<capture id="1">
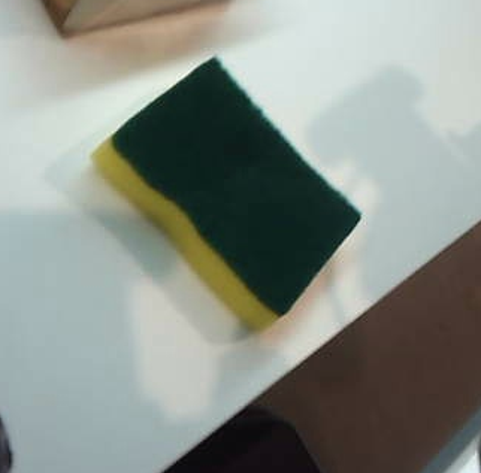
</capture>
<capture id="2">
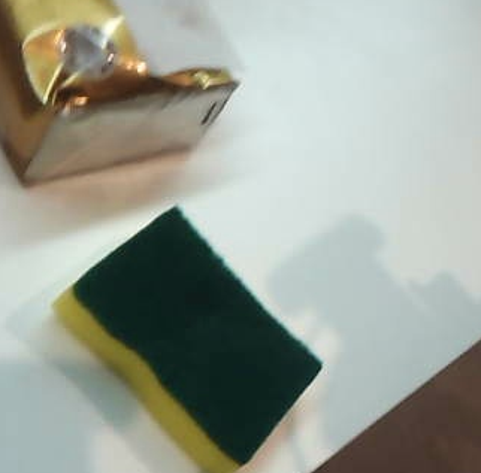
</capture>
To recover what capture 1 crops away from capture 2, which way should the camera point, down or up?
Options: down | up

up

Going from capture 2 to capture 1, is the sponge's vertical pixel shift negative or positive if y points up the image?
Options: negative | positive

positive

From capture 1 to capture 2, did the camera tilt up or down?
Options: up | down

up

